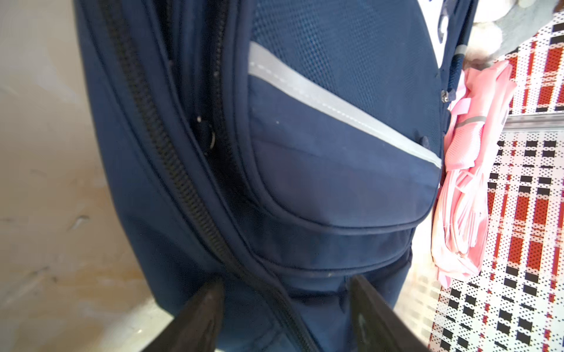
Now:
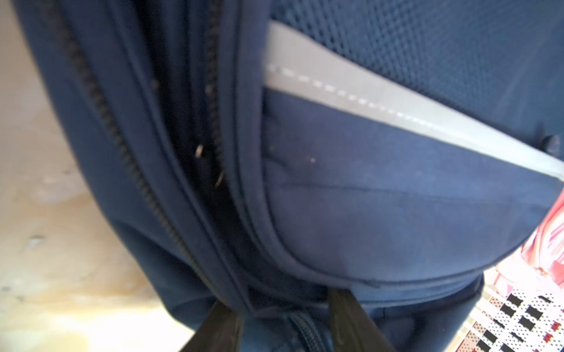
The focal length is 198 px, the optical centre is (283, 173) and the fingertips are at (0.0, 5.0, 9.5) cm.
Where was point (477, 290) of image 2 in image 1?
[408, 259]
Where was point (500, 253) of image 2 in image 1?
[414, 218]
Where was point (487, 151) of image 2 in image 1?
[384, 138]
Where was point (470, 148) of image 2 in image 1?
[372, 134]
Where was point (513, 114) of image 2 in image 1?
[396, 119]
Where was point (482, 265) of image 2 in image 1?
[402, 223]
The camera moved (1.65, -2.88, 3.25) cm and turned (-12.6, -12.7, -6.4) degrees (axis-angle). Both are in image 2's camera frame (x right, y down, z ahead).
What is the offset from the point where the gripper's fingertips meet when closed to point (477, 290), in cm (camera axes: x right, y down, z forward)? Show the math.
In image 1: (408, 259)
Lens distortion: small
Without the rotation = (408, 259) rotated by (12.6, 12.7, 6.4) degrees = (456, 238)
Disparity in y = 238 - 290 = -52 px
Pixels from centre = 238 - 173 = 65 px
Depth = (focal length * move down - pixels from centre * move ahead) / disparity = (198 * (-2.88) - 65 * 3.25) / (-52) = (-570.24 - 211.25) / (-52) = -781.49 / (-52) = 15.0 cm
Right of the camera ≈ 14.7 cm
Down from the camera ≈ 8.3 cm
From the fingertips = (right, down, depth) - fingertips = (14.7, 8.3, 15.0) - (0.0, 5.0, 9.5) = (14.7, 3.3, 5.5) cm
Between the fingers? no
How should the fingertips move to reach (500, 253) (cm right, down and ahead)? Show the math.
In image 1: (414, 218)
Lens distortion: small
Without the rotation = (414, 218) rotated by (12.6, 12.7, 6.4) degrees = (477, 197)
Disparity in y = 197 - 253 = -56 px
Pixels from centre = 197 - 173 = 24 px
Depth = (focal length * move down - pixels from centre * move ahead) / disparity = (198 * (-2.88) - 24 * 3.25) / (-56) = (-570.24 - 78) / (-56) = -648.24 / (-56) = 11.6 cm
Right of the camera ≈ 12.8 cm
Down from the camera ≈ 4.4 cm
From the fingertips = (right, down, depth) - fingertips = (12.8, 4.4, 11.6) - (0.0, 5.0, 9.5) = (12.8, -0.6, 2.1) cm
Between the fingers? no
